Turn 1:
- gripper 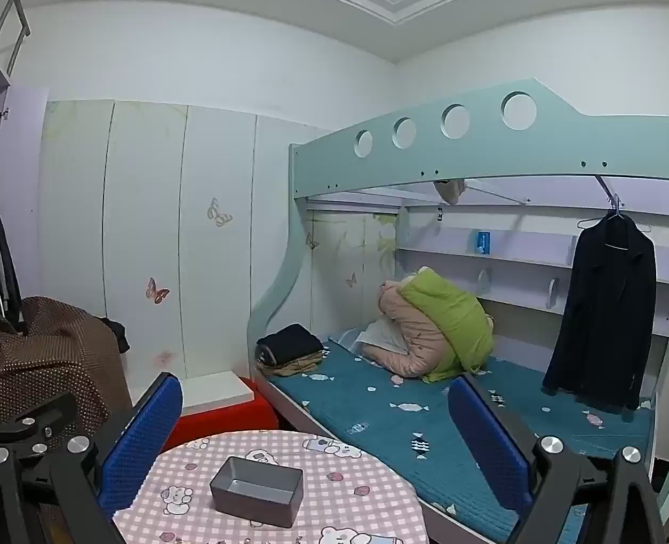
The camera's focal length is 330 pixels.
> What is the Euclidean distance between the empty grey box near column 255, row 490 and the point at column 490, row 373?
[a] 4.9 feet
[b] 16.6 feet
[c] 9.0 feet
a
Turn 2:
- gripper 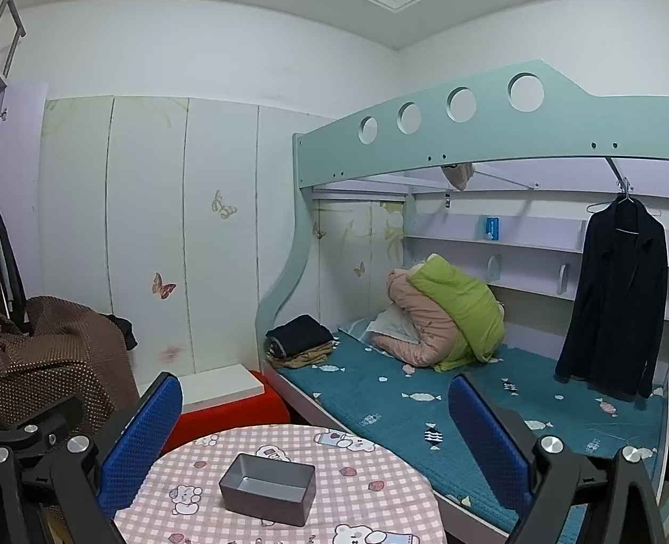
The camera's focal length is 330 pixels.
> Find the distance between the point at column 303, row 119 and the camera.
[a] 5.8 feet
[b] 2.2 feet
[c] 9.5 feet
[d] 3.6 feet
a
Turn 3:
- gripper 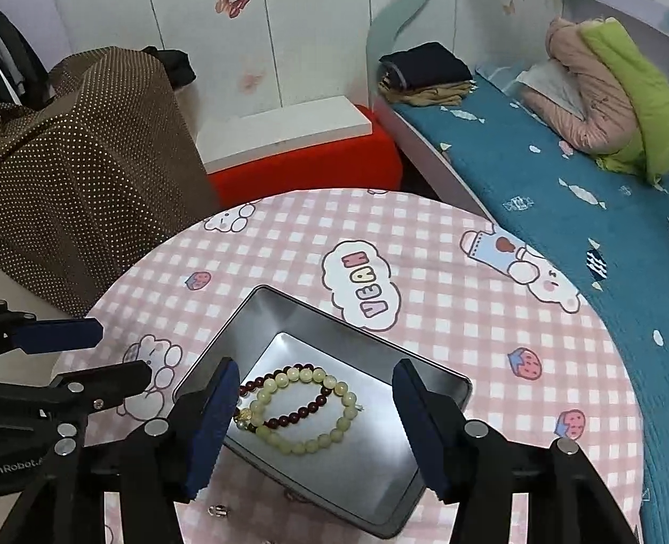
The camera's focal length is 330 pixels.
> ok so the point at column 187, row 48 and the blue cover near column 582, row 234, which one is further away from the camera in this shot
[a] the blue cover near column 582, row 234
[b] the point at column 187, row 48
b
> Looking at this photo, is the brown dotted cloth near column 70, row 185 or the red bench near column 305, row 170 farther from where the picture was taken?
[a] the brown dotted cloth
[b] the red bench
b
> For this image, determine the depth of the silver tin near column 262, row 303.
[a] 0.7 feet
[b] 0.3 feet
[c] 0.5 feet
a
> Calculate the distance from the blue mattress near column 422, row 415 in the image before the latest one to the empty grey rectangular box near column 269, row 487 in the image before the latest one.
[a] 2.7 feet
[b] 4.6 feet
a
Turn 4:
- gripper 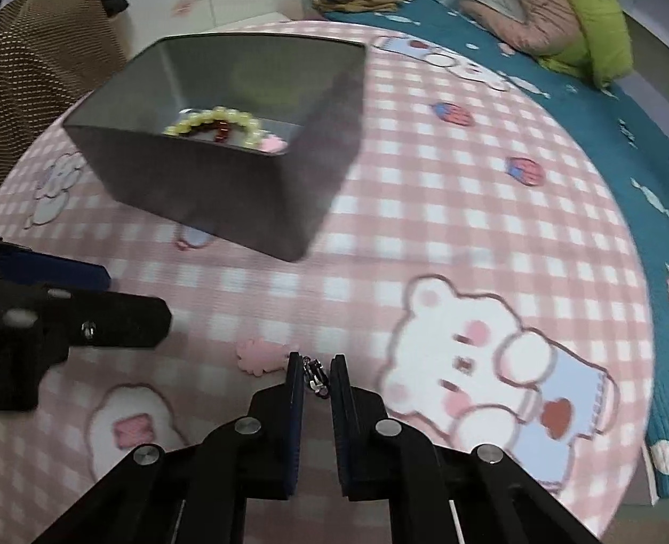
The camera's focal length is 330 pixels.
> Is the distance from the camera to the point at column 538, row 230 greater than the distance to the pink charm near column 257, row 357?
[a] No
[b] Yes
b
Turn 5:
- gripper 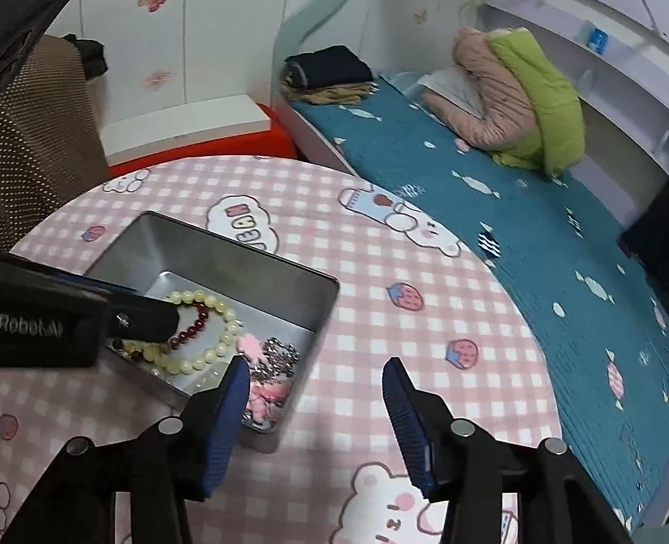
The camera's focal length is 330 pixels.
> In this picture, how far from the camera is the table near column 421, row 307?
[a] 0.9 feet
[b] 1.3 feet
a
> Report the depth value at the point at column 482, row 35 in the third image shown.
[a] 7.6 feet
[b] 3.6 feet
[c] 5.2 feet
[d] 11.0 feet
b
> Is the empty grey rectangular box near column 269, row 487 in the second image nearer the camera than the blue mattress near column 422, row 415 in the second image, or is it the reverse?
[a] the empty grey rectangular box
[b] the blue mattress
a
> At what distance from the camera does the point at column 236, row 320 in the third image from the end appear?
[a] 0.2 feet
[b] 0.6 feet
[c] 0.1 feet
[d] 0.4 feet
b
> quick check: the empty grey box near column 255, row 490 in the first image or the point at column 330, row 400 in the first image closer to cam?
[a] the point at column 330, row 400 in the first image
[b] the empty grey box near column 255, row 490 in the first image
b
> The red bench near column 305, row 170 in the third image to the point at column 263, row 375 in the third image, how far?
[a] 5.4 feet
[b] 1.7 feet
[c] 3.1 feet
c
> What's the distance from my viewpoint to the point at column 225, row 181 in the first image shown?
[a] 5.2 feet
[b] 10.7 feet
a
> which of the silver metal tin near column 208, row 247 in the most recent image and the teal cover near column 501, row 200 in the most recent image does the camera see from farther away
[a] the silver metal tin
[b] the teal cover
b
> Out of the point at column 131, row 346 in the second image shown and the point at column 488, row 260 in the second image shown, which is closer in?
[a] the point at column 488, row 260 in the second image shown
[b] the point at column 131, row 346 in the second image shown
b
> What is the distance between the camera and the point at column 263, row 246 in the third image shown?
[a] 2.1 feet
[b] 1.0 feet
b
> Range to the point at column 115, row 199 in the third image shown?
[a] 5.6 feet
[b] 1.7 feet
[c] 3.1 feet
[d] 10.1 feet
b
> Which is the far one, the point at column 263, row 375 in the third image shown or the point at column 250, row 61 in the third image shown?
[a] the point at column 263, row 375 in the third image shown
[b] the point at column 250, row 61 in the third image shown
b
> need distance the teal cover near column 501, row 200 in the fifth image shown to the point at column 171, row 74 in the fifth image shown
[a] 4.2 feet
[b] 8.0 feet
a
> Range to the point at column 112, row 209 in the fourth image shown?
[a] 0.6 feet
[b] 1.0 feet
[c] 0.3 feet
a
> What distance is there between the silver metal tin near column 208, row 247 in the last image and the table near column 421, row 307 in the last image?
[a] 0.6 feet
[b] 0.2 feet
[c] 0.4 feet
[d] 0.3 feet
a
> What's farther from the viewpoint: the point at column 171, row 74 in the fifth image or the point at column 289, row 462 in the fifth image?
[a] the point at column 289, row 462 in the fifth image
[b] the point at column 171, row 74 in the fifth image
b
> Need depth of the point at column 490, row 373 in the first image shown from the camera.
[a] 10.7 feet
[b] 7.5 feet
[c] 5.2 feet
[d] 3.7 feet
c
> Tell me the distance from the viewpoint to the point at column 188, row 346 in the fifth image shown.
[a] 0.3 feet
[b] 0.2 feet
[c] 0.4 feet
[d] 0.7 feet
d
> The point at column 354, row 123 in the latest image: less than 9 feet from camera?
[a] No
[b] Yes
b
